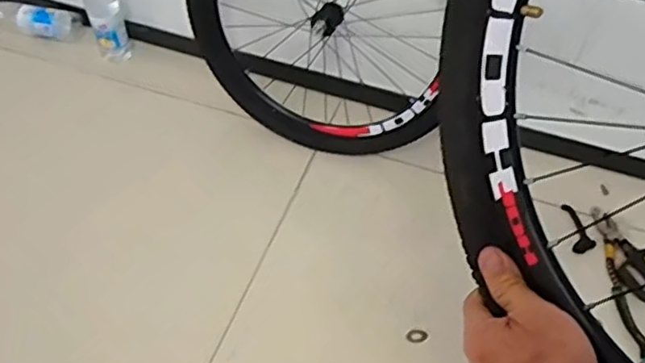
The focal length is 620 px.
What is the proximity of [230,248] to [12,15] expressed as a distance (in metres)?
0.702

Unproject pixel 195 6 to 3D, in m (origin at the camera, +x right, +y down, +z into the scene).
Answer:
(-0.225, -0.310, 1.112)

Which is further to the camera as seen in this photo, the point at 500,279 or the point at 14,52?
the point at 14,52

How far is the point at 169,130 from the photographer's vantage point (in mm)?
1259

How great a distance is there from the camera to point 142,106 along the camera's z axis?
1279 mm

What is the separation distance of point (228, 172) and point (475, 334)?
851 millimetres

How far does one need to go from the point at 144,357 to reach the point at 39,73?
0.647 meters

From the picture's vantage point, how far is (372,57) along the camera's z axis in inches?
42.67

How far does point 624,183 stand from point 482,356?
870 millimetres

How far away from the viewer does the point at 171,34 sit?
4.355 feet

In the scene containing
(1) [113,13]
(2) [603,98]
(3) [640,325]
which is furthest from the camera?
(1) [113,13]

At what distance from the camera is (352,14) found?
3.454 feet

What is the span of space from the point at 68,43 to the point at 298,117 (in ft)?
1.776

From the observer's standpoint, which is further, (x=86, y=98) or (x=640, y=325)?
(x=86, y=98)

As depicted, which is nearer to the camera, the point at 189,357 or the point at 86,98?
the point at 189,357

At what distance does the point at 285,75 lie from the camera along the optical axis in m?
1.295

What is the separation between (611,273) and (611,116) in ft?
0.943

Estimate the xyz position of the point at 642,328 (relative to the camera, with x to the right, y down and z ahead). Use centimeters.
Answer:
(51.4, 23.6, 98.4)

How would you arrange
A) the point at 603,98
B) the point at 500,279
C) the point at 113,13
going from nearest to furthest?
1. the point at 500,279
2. the point at 603,98
3. the point at 113,13

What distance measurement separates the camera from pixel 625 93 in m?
1.084

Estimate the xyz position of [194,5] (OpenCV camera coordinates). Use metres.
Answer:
(-0.226, -0.313, 1.111)

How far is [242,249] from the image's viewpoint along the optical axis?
1.146m

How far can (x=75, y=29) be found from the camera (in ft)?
4.421
